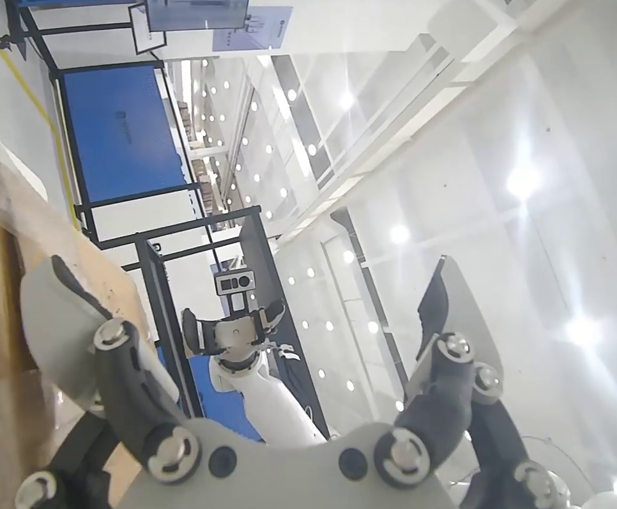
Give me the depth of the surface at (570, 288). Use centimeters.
Approx. 417cm.

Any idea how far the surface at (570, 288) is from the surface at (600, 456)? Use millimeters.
Approx. 2345mm.

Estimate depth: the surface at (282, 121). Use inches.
Approx. 212in.

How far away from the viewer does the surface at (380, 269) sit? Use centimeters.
Approx. 571cm.

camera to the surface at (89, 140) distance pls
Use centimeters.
Approx. 280cm.

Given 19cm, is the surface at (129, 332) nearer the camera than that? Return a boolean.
True

